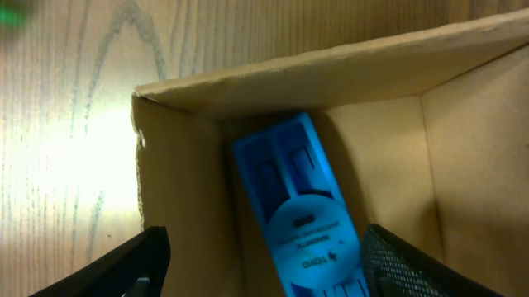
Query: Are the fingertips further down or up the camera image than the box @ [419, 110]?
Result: down
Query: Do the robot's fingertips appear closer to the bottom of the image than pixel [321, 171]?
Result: yes
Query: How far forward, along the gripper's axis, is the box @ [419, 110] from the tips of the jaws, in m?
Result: 0.095 m
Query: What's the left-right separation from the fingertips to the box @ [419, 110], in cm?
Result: right: 10.1 cm
